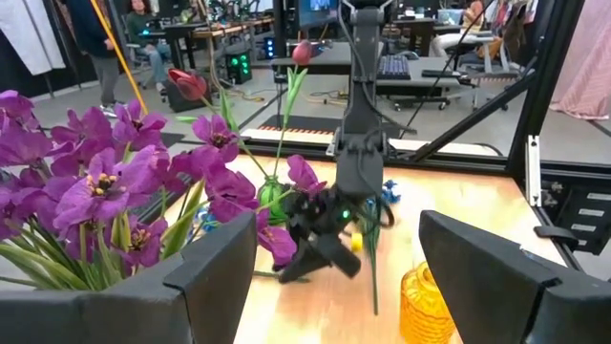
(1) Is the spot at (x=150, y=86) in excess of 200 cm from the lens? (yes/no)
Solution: Yes.
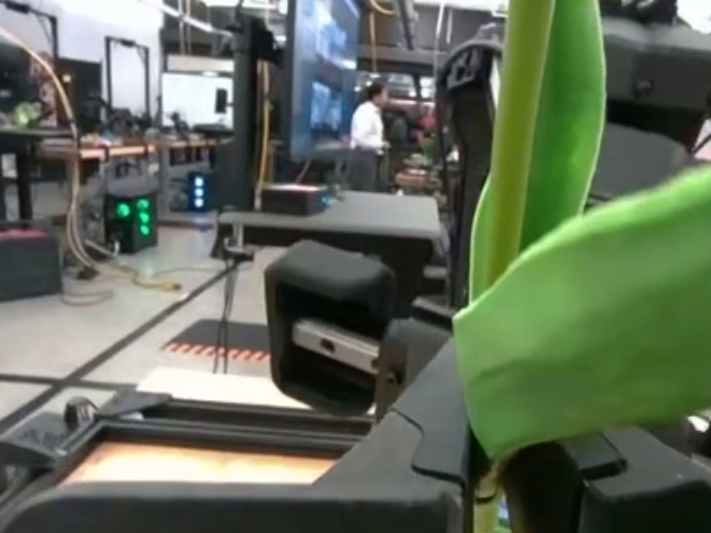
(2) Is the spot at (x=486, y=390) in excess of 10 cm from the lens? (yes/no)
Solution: No.
